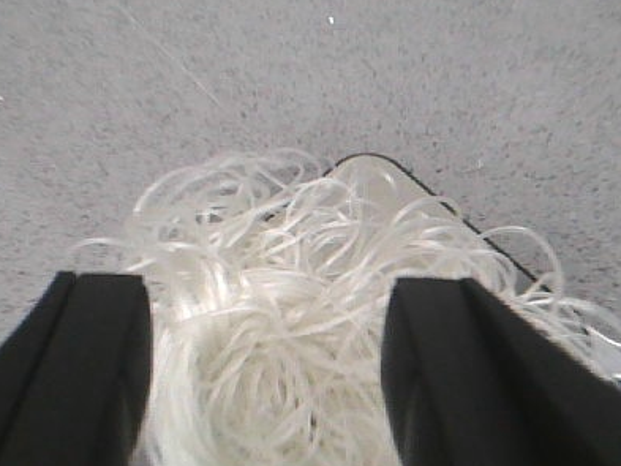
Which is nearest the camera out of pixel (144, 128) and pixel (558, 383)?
pixel (558, 383)
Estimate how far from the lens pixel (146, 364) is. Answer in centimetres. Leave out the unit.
11.0
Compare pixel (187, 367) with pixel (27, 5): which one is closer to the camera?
pixel (187, 367)
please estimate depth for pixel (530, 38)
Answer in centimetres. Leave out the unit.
45.5
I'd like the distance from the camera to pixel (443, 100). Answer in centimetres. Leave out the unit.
43.7
